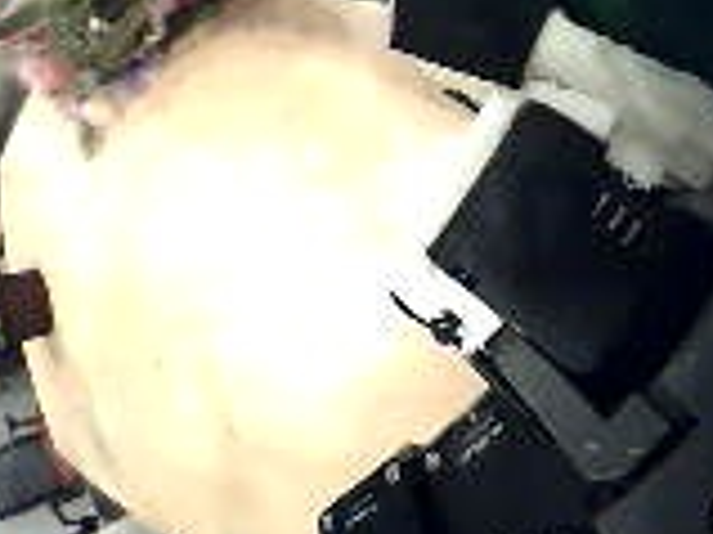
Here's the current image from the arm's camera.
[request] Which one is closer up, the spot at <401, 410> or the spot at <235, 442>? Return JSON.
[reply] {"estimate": "spot at <401, 410>"}
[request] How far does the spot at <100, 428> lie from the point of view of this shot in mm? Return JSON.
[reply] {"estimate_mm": 383}
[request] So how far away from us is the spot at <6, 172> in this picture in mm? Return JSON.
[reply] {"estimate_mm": 493}
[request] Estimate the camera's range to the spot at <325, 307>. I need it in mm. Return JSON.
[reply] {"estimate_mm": 193}
